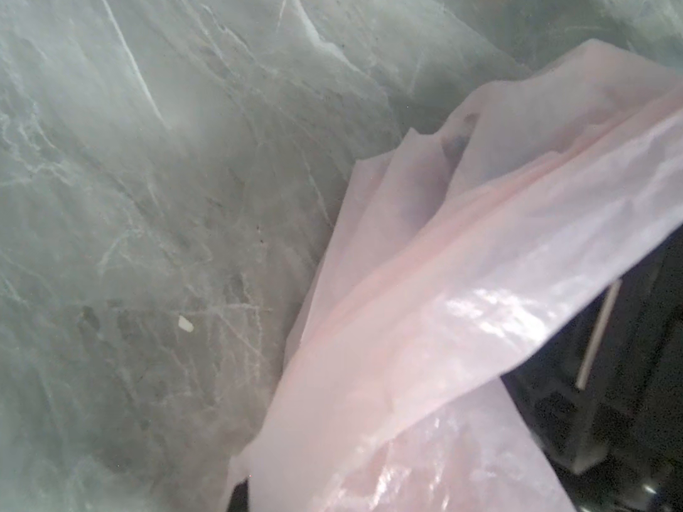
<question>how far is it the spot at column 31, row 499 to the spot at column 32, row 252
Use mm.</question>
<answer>68 millimeters</answer>
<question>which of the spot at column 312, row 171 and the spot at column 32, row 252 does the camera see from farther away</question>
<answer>The spot at column 312, row 171</answer>
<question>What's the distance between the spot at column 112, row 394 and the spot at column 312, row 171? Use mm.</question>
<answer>105 millimeters</answer>
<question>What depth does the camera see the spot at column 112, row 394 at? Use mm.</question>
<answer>121 millimeters</answer>
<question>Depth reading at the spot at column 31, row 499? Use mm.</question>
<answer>106 millimeters</answer>
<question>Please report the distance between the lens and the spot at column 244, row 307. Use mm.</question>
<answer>147 millimeters</answer>
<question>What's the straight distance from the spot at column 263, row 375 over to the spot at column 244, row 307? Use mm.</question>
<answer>24 millimeters</answer>
